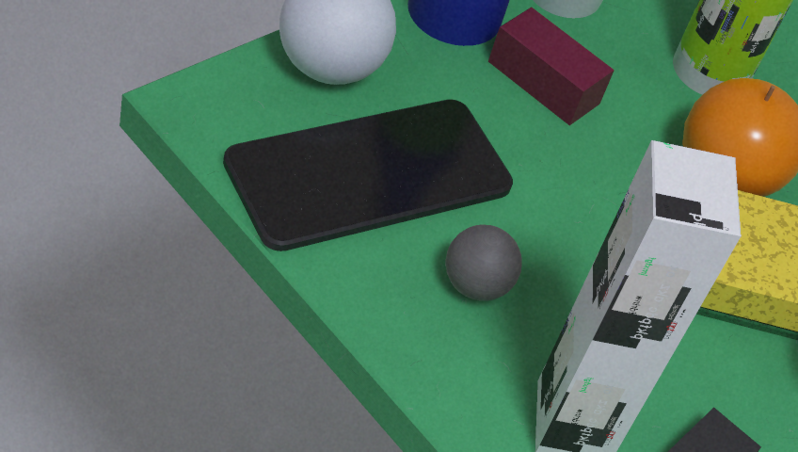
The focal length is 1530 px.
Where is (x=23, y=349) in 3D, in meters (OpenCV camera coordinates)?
(-0.397, 0.131, 1.618)

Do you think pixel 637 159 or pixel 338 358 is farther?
pixel 637 159

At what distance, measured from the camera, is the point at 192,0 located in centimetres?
201.2

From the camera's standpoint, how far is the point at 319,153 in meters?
0.84

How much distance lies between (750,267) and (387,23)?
0.788 feet

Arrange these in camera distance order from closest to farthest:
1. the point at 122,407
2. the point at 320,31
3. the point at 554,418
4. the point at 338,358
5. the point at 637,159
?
the point at 554,418 → the point at 338,358 → the point at 320,31 → the point at 637,159 → the point at 122,407

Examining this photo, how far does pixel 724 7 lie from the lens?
900mm

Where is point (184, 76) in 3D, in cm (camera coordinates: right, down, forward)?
(-12.2, -8.5, 86.9)

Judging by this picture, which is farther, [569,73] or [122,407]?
[122,407]

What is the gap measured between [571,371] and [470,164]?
18.6 centimetres

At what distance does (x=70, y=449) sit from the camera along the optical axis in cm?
155.3

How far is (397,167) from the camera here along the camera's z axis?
845 mm

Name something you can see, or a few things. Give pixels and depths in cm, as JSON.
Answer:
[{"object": "phone", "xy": [365, 173], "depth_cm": 83.7}, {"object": "box", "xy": [638, 298], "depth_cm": 65.3}]

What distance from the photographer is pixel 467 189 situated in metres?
0.84

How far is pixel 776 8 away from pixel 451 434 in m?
0.33

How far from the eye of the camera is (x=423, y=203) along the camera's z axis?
832mm

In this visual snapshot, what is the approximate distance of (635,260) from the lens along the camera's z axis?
0.64 m

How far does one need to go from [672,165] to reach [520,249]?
0.21 meters
